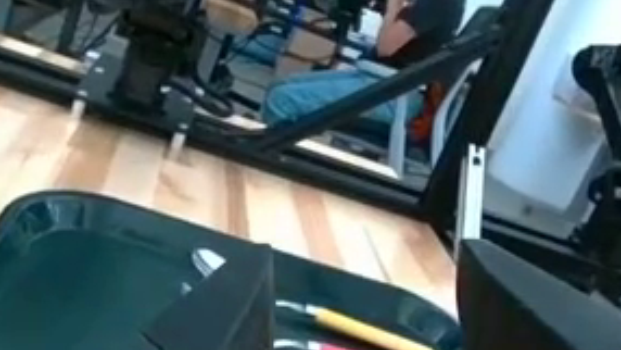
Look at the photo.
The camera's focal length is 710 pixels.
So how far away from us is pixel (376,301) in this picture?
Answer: Estimated at 56.4 cm.
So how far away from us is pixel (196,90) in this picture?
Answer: Estimated at 79.2 cm.
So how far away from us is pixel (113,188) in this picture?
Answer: Estimated at 59.8 cm.
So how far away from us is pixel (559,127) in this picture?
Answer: Estimated at 479.1 cm.
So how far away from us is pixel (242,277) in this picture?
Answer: Estimated at 9.2 cm.
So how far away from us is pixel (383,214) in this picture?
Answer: Estimated at 81.6 cm.
